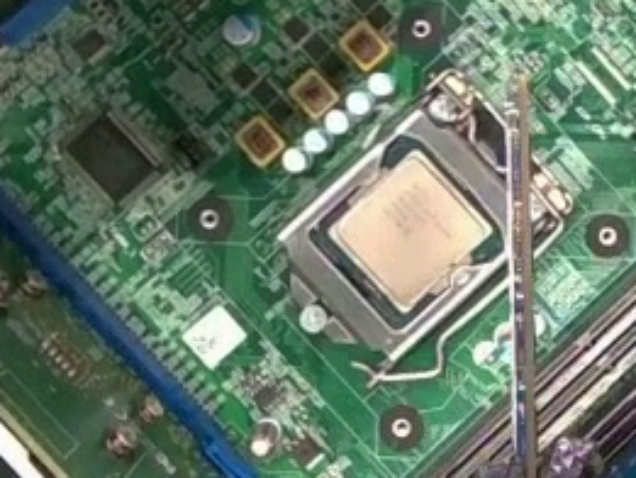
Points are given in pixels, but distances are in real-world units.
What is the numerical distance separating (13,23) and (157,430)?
10.8cm

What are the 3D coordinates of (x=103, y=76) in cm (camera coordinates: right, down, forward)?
(-5.5, -4.3, 26.2)

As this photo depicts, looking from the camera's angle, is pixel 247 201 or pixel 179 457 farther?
pixel 247 201

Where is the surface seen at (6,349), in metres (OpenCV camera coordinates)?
(-0.063, 0.022, 0.214)

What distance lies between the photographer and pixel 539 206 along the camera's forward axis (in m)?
0.254

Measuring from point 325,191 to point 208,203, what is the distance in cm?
3.1

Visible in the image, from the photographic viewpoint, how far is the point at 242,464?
259 mm

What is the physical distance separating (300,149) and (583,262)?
0.081 metres

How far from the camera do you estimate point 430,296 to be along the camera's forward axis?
0.255 meters

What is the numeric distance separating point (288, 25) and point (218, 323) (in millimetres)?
81

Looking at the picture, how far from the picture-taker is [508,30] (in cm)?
25.2

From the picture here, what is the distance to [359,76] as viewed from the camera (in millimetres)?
256

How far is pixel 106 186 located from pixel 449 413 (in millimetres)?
108

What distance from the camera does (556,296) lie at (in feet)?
0.845

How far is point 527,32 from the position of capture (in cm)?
25.1

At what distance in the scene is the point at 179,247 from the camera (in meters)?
0.265

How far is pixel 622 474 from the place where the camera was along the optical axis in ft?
0.798

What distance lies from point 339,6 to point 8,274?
0.104 m

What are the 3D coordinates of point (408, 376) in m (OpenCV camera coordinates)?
(0.024, 0.036, 0.259)
